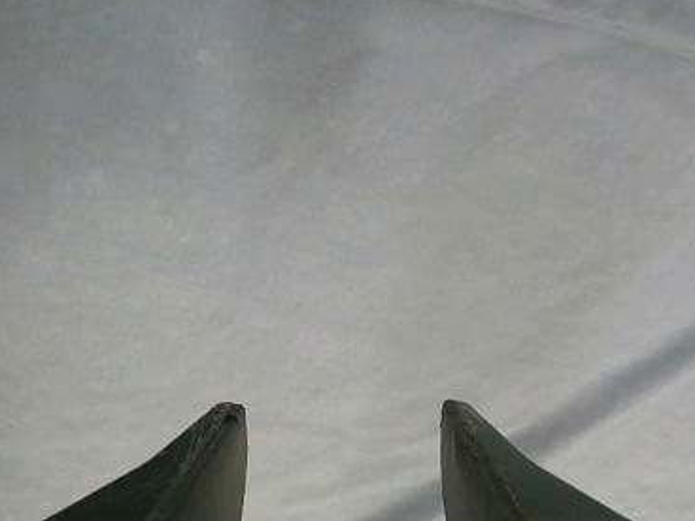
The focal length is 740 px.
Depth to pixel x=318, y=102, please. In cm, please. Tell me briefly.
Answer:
The picture puts pixel x=318, y=102 at a depth of 20.2 centimeters.
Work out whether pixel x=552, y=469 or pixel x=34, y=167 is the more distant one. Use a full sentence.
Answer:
Of pixel x=552, y=469 and pixel x=34, y=167, the one sitting further away is pixel x=552, y=469.
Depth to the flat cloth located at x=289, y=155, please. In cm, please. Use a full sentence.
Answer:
The camera sees the flat cloth located at x=289, y=155 at a depth of 20.8 centimeters.
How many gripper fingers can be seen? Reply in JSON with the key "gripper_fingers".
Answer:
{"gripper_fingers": 2}
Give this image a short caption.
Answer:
Gripper over pale, creased fabric
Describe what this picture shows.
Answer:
A pale grey, fabric-like surface with a few soft creases fills the view, with two dark gripper fingers reaching in from the bottom edge.
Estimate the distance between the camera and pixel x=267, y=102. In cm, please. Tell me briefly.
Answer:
Pixel x=267, y=102 lies at roughly 19.7 centimeters from the camera.
